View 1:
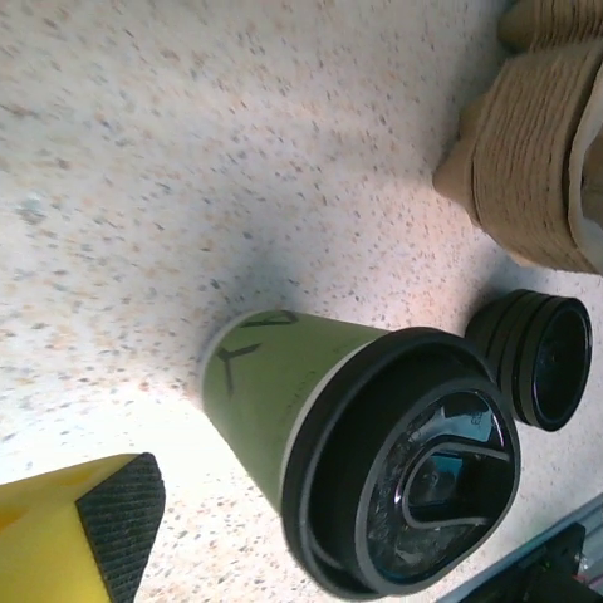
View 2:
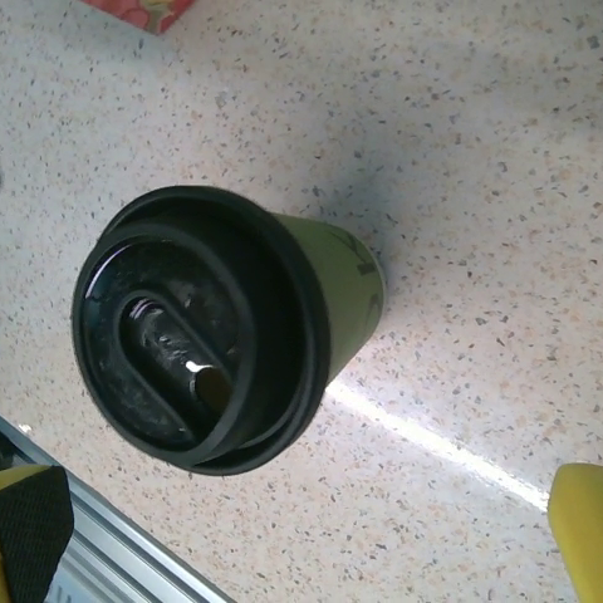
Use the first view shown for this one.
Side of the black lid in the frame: right.
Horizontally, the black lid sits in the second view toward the left.
